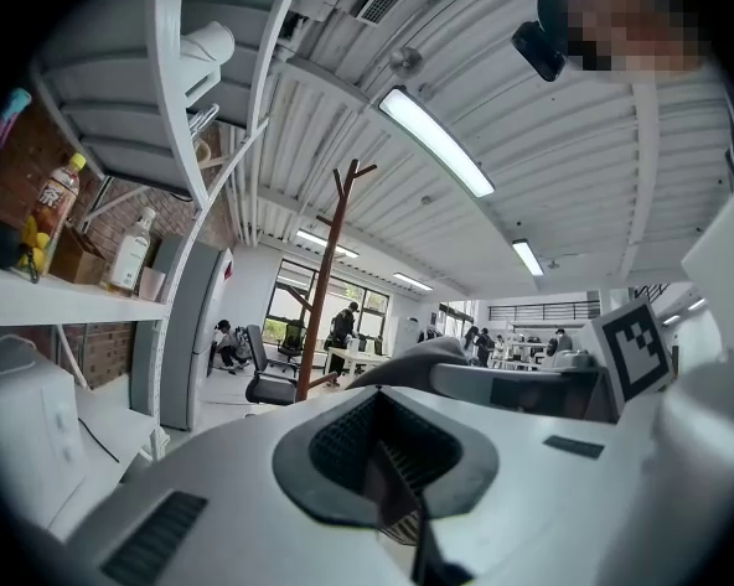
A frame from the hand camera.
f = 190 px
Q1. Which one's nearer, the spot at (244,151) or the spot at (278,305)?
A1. the spot at (244,151)

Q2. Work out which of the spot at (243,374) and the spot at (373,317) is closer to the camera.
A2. the spot at (243,374)

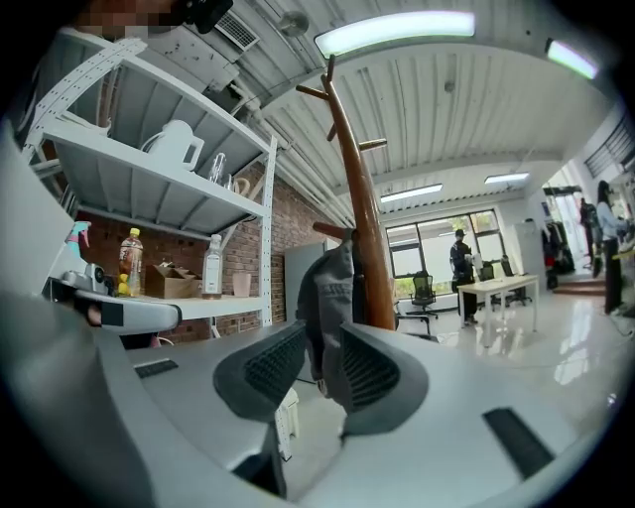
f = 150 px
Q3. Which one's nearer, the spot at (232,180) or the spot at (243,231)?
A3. the spot at (232,180)

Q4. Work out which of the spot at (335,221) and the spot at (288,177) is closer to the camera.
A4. the spot at (288,177)

